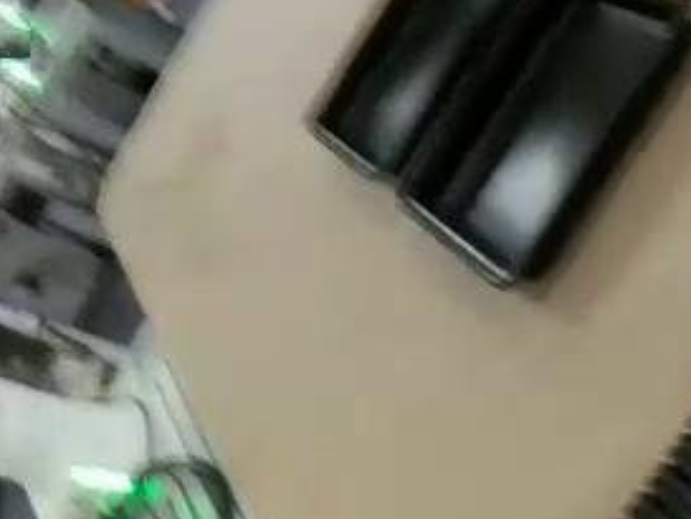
1. What's the distance to the point at column 3, row 79 from the camera position (millimetres)?
roughly 2460 mm
2. What's the distance to the point at column 69, row 77 from the camera position (millimetres)?
roughly 2519 mm
3. What's the distance to the point at column 636, row 307 from the camera position (millimetres)?
roughly 438 mm
4. What's the distance to the point at column 469, row 135 from the camera position (millimetres)?
roughly 574 mm
5. What's the distance to the point at column 36, row 287 from the camera position (millimetres)?
roughly 3170 mm
